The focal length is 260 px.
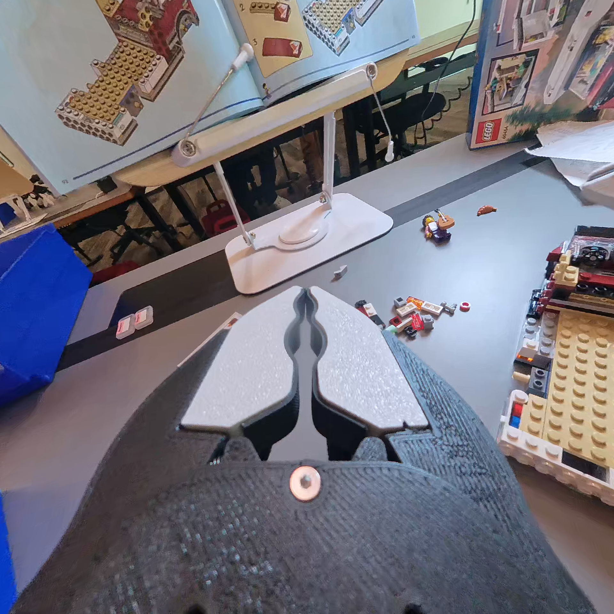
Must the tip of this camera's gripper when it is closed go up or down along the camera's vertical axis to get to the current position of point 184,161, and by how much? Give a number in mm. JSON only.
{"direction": "up", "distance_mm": 117}

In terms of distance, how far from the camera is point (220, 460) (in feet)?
0.193

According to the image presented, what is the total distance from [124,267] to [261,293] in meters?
1.768

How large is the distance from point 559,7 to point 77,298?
0.763 m

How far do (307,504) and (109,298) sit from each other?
1.600ft

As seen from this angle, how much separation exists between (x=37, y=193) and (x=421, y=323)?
2.308 m

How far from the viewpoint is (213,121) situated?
21.3 centimetres

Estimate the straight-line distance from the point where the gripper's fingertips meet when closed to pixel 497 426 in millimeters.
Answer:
145

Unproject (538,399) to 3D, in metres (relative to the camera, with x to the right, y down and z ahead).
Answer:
(0.131, 0.053, 0.146)

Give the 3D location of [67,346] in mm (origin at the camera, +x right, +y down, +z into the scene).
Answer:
(-323, 53, 347)

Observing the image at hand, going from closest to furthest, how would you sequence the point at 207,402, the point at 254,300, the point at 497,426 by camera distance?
the point at 207,402 < the point at 497,426 < the point at 254,300

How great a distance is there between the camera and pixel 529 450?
0.436 ft

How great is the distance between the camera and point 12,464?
237 mm

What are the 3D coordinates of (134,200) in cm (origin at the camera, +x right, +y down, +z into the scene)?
(-102.2, -63.5, 152.8)

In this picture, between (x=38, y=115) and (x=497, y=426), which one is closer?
(x=497, y=426)

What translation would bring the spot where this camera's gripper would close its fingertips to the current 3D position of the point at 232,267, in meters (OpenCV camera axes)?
(-0.107, -0.047, 0.224)

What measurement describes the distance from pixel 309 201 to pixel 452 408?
454 millimetres

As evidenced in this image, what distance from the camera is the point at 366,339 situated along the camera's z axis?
0.092 m

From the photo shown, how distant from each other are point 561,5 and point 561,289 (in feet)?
1.304

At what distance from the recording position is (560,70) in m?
0.343

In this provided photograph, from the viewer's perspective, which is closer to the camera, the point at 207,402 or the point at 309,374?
the point at 207,402

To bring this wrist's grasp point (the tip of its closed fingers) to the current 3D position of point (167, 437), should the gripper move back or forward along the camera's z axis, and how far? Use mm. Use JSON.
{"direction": "back", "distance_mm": 83}

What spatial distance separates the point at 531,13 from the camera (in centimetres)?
31.7

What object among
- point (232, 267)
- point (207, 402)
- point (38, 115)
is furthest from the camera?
point (232, 267)

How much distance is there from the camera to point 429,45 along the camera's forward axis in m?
1.434

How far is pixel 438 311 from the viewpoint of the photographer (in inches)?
8.76
